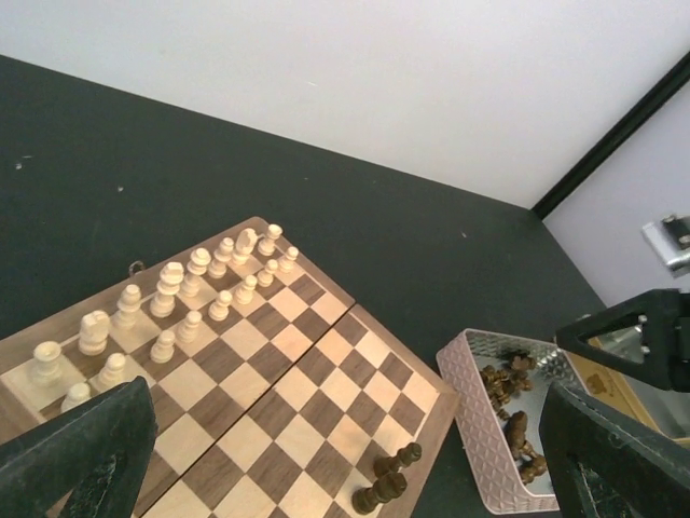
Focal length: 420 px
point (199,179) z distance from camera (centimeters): 50
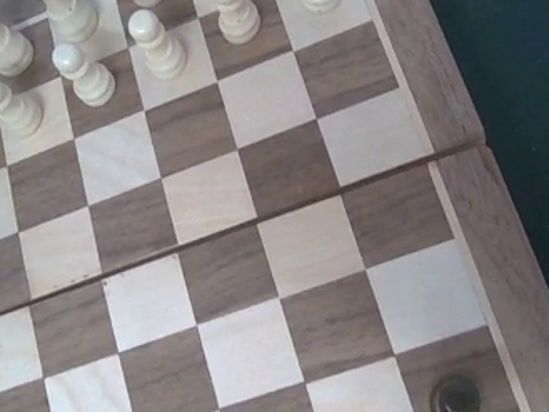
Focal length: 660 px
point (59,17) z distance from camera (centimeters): 26
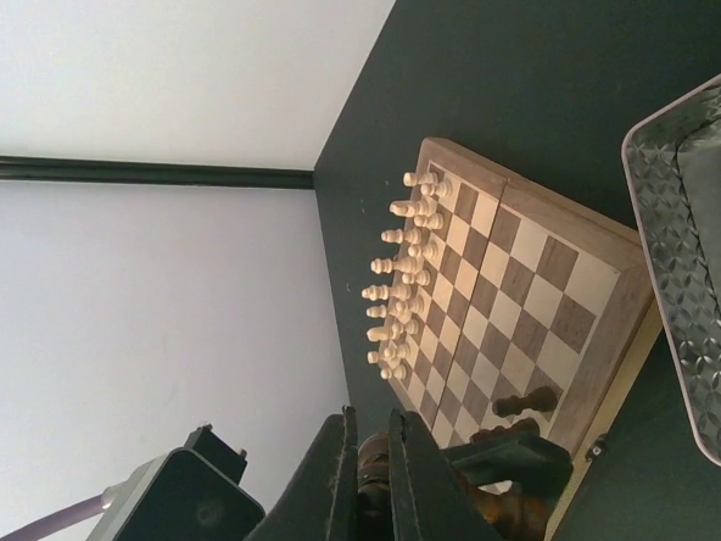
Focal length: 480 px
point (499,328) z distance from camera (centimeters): 39
